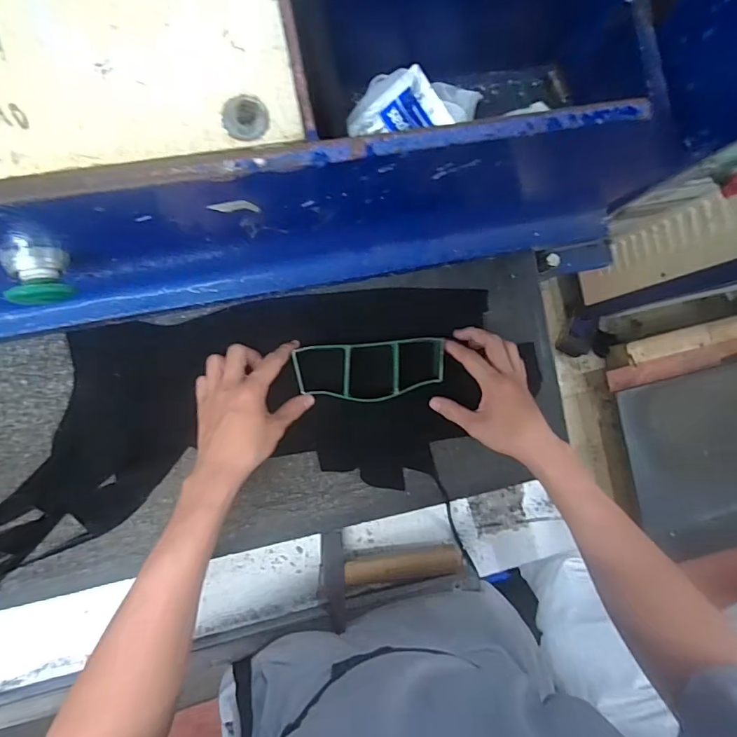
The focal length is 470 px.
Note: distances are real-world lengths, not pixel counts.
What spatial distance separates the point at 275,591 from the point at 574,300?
4.848 feet

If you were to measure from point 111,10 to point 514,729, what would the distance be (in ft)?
1.524

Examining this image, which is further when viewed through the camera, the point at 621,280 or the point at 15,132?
the point at 621,280

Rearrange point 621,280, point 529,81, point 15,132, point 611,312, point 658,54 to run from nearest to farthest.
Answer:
point 15,132 → point 658,54 → point 529,81 → point 621,280 → point 611,312

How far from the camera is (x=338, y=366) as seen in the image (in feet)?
1.676

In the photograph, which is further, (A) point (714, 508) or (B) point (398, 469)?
(A) point (714, 508)

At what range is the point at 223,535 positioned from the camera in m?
0.511

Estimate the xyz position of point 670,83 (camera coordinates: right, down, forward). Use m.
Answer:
(0.250, -0.237, 0.386)

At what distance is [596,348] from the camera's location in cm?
169.0

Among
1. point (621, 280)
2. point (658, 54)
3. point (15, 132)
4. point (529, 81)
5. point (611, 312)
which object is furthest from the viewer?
point (611, 312)

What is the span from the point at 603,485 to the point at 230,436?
165.9cm

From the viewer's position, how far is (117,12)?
237mm

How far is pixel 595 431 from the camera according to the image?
1.688 meters

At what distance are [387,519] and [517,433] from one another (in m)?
0.195

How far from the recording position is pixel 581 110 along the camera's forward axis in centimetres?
26.4

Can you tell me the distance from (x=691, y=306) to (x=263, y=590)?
1.952 m

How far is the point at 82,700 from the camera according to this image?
333 millimetres

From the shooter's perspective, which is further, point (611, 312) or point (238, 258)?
point (611, 312)

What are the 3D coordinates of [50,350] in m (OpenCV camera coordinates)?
(-0.335, -0.019, 0.492)

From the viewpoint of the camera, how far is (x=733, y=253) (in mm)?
1056

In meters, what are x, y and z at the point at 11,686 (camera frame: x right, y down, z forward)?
(-0.382, 0.340, 0.498)

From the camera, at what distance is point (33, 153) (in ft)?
0.749

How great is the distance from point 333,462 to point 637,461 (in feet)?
4.615
